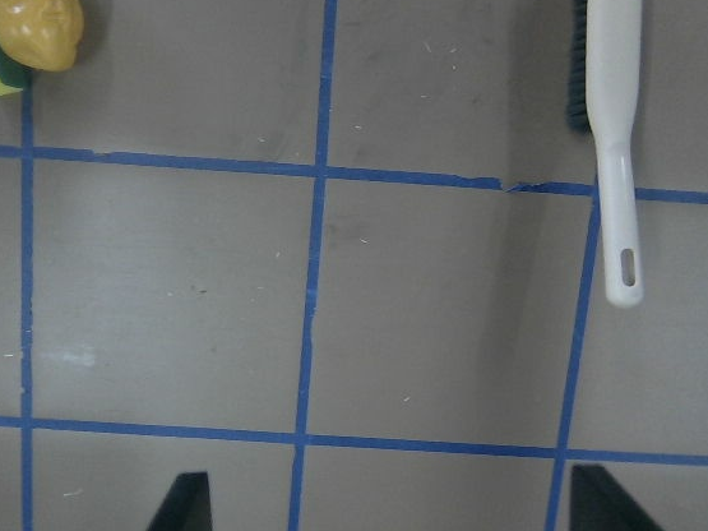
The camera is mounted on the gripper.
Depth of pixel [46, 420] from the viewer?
52.1 cm or so.

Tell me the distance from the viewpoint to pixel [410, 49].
I'd estimate 48.4 cm.

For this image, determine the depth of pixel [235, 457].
Its depth is about 53.2 cm.

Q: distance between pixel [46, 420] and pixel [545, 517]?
It's about 46.3 cm.

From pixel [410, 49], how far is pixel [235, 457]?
Approximately 38.5 cm.

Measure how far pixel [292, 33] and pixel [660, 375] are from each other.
Approximately 43.5 cm.

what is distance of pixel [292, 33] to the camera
Maybe 47.8 cm.

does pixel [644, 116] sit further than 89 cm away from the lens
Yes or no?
No

